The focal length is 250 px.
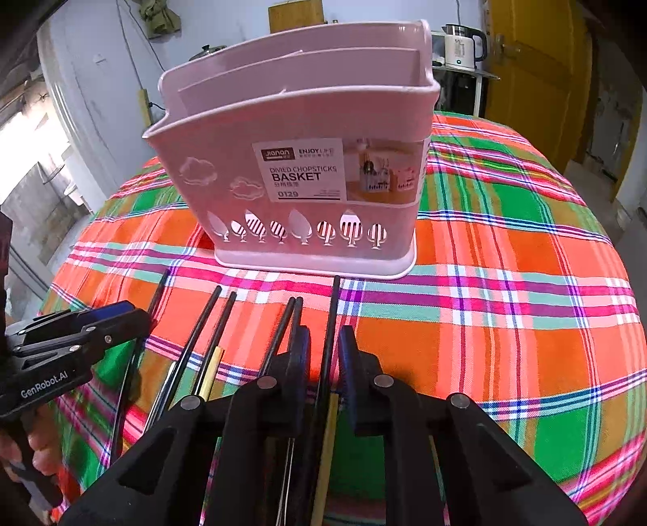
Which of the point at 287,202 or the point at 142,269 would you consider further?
the point at 142,269

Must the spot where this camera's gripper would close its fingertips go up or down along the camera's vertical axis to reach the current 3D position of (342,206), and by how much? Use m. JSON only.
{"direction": "up", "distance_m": 0.068}

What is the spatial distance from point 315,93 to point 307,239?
0.085m

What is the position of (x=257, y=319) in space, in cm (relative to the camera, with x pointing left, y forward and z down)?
(3.8, 14.3, 2.8)

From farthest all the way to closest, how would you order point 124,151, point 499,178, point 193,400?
point 124,151, point 499,178, point 193,400

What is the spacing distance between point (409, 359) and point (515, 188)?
0.192 m

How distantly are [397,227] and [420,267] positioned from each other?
4.1cm

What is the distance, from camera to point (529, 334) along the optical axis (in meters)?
0.104

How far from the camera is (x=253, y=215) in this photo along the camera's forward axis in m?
0.135

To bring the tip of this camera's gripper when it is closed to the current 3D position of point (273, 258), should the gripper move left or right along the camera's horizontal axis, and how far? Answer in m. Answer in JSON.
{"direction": "left", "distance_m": 0.032}

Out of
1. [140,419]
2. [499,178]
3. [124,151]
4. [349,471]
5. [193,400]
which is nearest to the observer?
[193,400]

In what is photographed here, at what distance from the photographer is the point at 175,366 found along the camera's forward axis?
0.426 feet

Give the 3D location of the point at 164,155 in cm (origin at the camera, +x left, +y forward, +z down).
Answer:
(8.3, 10.2, -6.2)

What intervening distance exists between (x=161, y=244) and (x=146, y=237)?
3.6cm

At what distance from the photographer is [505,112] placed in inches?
34.11

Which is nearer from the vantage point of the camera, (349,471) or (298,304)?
(349,471)

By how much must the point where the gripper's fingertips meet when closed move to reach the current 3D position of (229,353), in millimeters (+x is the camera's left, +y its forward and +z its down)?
(54, 3, 11)

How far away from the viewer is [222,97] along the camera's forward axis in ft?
0.364

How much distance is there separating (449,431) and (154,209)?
324 millimetres

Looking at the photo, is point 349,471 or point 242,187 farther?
point 242,187

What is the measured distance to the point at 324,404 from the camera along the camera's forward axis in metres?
0.108

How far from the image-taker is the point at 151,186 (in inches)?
11.31

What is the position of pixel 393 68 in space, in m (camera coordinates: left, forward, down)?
(-0.035, 0.087, -0.098)

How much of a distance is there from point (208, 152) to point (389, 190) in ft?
0.281

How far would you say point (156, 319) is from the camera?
0.153 metres

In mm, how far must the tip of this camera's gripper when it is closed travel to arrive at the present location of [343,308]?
22

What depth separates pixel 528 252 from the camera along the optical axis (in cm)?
13.5
